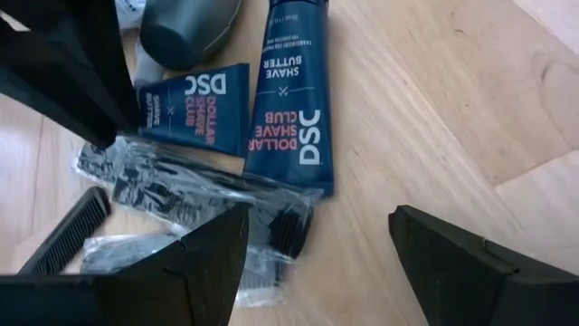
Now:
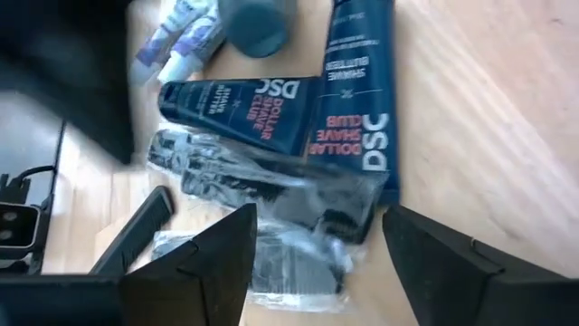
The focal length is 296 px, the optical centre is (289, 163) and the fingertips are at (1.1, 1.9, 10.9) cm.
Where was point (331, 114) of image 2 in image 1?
[268, 111]
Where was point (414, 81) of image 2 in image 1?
[346, 80]
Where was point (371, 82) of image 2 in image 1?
[305, 80]
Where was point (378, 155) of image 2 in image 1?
[313, 149]
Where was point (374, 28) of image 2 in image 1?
[308, 29]
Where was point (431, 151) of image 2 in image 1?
[362, 145]
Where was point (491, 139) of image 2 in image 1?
[412, 135]
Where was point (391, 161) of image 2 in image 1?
[324, 155]
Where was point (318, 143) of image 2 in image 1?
[257, 139]
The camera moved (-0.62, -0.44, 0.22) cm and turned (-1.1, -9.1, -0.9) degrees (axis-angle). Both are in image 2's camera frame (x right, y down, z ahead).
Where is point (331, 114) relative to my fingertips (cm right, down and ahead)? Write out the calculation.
Same point in image 1: (268, 111)
Lens distortion: small
With the camera's turn undone = (268, 111) rotated by (1.1, 9.1, 0.9) degrees = (316, 105)
Shift in x = 316 − 331 = -15 px
Pixels from centre = 316 − 289 = 27 px
Depth = (focal length × move right − pixels from centre × move ahead) ÷ shift = (296 × (-0.62) − 27 × 0.22) ÷ (-15) = (-183.52 − 5.94) ÷ (-15) = -189.46 ÷ (-15) = 12.6 cm
Right of the camera = (x − centre x) × depth ÷ focal length = (331 − 289) × 12.6 ÷ 296 = 1.8 cm
Down from the camera = (y − centre y) × depth ÷ focal length = (114 − 163) × 12.6 ÷ 296 = -2.1 cm
From the fingertips = (right, down, depth) − fingertips = (1.8, -2.1, 12.6) − (1.1, 1.9, 10.9) = (0.7, -4.0, 1.7) cm
Between the fingers? no
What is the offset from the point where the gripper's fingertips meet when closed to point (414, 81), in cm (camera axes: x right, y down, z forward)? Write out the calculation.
Same point in image 1: (346, 80)
Lens distortion: small, but the parallax is too slight for a reliable depth
Depth ≈ 12.7 cm
Right of the camera = (x − centre x) × depth ÷ focal length = (414 − 289) × 12.7 ÷ 296 = 5.4 cm
Down from the camera = (y − centre y) × depth ÷ focal length = (81 − 163) × 12.7 ÷ 296 = -3.5 cm
From the fingertips = (right, down, depth) − fingertips = (5.4, -3.5, 12.7) − (1.1, 1.9, 10.9) = (4.3, -5.4, 1.8) cm
Between the fingers? no
